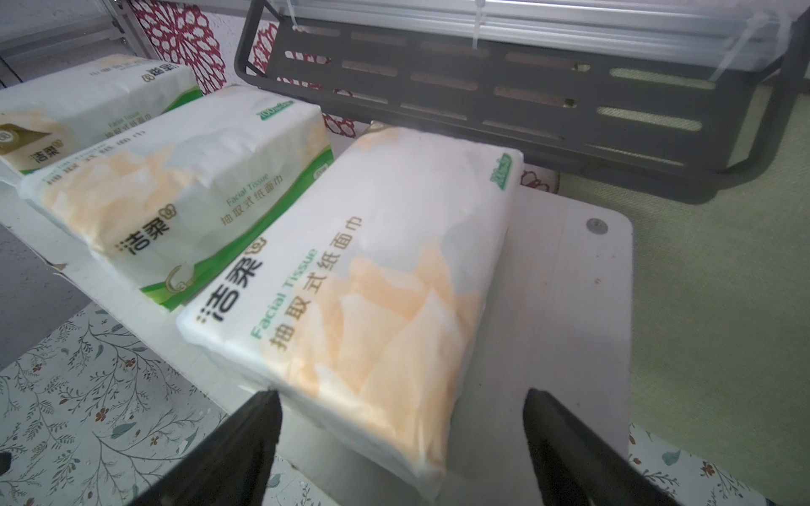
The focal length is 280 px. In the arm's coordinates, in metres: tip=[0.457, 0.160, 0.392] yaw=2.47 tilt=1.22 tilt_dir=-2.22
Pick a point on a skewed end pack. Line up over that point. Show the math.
Skewed end pack: pixel (372, 285)
Going straight down, the gripper lands at: (403, 409)
Offset right in the image ≈ -0.009 m
Offset up in the image ≈ 0.024 m
Image right, in the arm's axes = (cos(yaw), sin(yaw)) = (cos(2.47), sin(2.47)) = (-0.783, 0.622)
Image up, in the arm's axes = (-sin(yaw), cos(yaw)) = (-0.622, -0.783)
Move = offset right * image right + offset up * image up = -0.009 * (-0.783, 0.622) + 0.024 * (-0.622, -0.783) = (-0.008, -0.024) m
Goal = tip + move = (0.457, 0.160) + (-0.008, -0.024) = (0.449, 0.136) m
Distance to move = sqrt((-0.008)^2 + (-0.024)^2) = 0.025 m
Lined up before the move (within 0.02 m)? 0.025 >= 0.02, so no
